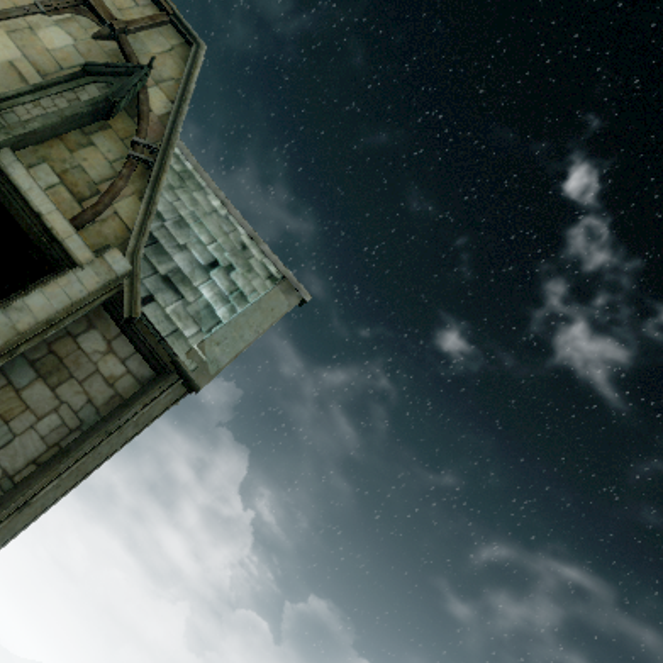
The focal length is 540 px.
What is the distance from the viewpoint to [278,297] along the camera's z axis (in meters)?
13.9

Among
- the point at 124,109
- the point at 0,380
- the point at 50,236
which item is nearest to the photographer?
the point at 0,380

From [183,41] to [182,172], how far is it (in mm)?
3244

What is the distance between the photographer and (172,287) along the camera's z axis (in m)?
11.1

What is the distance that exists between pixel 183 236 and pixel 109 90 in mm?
3509

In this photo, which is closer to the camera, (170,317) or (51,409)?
(51,409)

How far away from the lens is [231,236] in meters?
13.8

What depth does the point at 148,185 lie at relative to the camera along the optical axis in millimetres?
10669

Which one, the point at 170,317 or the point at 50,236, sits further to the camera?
the point at 170,317

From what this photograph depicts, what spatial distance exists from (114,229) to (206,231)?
10.5 ft

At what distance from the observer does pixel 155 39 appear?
40.2 feet

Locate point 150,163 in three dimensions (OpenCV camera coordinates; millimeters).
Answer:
(-3987, -3583, 10821)

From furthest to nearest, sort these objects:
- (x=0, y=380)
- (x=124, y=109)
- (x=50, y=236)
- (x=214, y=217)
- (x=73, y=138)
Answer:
(x=214, y=217) → (x=124, y=109) → (x=73, y=138) → (x=50, y=236) → (x=0, y=380)

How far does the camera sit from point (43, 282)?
29.1ft

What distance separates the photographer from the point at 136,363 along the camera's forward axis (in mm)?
9825

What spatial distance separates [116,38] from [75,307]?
686cm

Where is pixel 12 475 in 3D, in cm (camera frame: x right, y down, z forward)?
(-507, 220, 817)

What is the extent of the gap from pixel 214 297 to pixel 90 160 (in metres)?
3.88

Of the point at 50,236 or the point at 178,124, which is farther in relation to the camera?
the point at 178,124

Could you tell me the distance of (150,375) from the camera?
32.5 ft

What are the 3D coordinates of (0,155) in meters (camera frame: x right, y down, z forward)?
(-6.15, -3.23, 9.03)

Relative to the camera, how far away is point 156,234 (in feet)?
38.1

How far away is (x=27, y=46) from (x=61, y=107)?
76.6 inches
